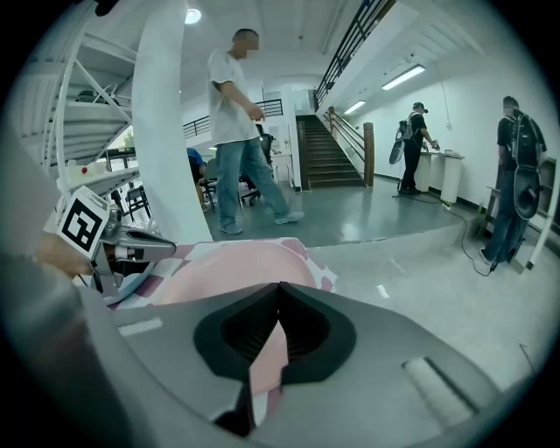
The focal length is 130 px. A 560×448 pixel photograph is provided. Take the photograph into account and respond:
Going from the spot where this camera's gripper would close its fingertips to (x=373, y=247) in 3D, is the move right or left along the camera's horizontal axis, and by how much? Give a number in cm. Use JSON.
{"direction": "right", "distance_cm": 65.9}

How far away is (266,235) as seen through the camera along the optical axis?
1.171 m

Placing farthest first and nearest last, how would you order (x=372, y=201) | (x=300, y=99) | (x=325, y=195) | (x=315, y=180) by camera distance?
(x=300, y=99)
(x=315, y=180)
(x=325, y=195)
(x=372, y=201)

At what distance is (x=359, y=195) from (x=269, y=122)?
17.381 ft

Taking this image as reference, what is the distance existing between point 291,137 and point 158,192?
2509 mm

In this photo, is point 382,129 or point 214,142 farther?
point 382,129

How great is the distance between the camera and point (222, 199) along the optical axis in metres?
1.045

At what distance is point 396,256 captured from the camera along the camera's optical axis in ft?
2.367

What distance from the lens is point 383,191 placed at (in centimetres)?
196.7

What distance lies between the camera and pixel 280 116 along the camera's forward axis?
4.976 metres

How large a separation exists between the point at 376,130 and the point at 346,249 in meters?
4.266

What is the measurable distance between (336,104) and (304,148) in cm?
282.5

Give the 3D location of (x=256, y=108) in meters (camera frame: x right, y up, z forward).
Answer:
(-0.133, 0.619, 0.612)

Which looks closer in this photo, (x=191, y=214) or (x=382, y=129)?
(x=191, y=214)

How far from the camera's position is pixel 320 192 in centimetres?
222.6

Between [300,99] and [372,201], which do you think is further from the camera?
[300,99]

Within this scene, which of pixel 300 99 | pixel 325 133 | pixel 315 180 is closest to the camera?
pixel 315 180

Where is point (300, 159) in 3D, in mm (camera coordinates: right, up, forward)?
(363, 1037, 2235)

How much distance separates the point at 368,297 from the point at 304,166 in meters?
2.196

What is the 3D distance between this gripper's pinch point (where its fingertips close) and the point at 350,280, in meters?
0.740

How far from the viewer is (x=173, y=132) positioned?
0.586m

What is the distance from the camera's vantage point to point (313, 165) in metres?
2.852

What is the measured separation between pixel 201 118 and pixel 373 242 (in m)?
7.640

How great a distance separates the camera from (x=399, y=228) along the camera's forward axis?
921 millimetres

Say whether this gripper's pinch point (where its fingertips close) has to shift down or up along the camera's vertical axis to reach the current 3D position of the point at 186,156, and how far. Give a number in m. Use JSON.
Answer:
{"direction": "up", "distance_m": 0.459}

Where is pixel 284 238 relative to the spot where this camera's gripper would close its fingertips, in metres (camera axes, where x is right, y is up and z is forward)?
(0.019, -0.002, 0.234)

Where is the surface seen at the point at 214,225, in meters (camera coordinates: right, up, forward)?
(-0.795, -0.096, 1.497)
